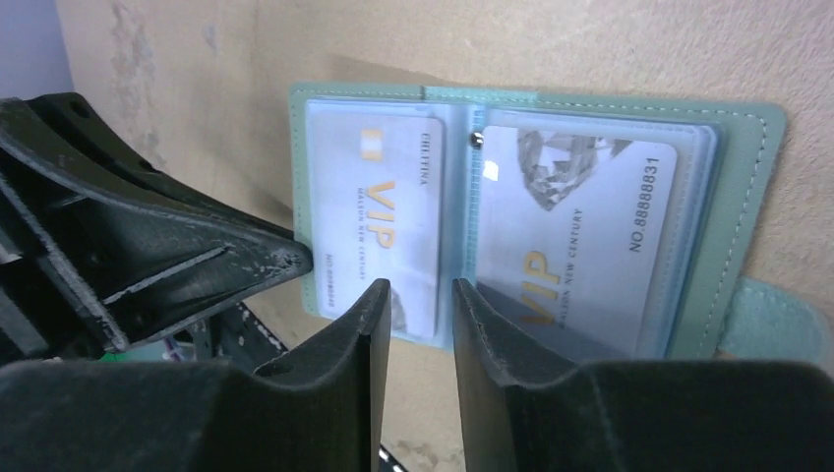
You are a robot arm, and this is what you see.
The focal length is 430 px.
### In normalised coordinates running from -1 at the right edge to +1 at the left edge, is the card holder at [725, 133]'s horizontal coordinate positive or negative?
negative

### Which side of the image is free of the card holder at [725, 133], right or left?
left

